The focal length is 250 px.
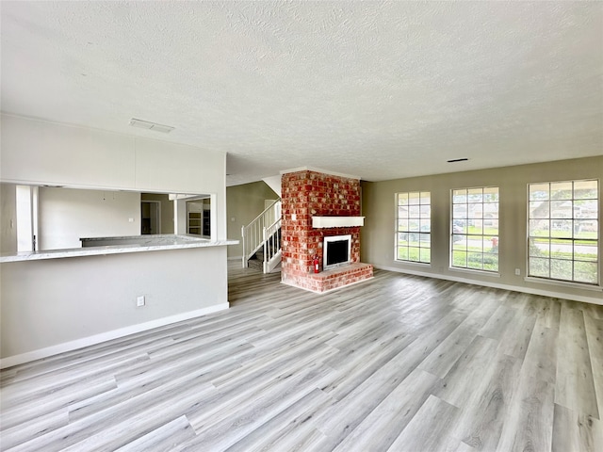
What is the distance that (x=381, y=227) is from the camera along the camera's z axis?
278 inches

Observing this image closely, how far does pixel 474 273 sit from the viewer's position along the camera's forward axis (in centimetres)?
548

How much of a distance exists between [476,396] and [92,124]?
178 inches

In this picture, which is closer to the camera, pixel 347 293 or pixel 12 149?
pixel 12 149

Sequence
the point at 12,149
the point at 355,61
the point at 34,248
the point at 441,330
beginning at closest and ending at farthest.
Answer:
the point at 355,61, the point at 12,149, the point at 441,330, the point at 34,248

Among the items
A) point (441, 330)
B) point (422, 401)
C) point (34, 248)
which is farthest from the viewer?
point (34, 248)

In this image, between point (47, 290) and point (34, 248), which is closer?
point (47, 290)

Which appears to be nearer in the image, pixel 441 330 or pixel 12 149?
pixel 12 149

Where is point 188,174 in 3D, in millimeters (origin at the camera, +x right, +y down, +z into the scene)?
(-1605, -732, 3557)

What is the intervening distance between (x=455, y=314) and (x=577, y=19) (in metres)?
3.54

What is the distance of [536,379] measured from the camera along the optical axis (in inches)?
89.3

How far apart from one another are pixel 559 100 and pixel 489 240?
3935mm

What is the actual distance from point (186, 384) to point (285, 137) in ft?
9.31

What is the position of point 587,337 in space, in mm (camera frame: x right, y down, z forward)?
(3476, 1357, 3033)

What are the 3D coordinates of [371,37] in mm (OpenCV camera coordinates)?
(401, -1078, 1424)

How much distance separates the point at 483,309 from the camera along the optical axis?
397 cm

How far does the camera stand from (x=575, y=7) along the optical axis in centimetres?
122

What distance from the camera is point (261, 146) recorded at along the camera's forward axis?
11.7 feet

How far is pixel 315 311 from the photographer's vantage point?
3.87 meters

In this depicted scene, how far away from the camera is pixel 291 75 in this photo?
1.81 metres

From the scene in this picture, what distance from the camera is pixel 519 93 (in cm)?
207

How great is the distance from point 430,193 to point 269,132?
15.7 feet

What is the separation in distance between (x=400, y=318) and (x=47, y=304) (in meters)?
4.27
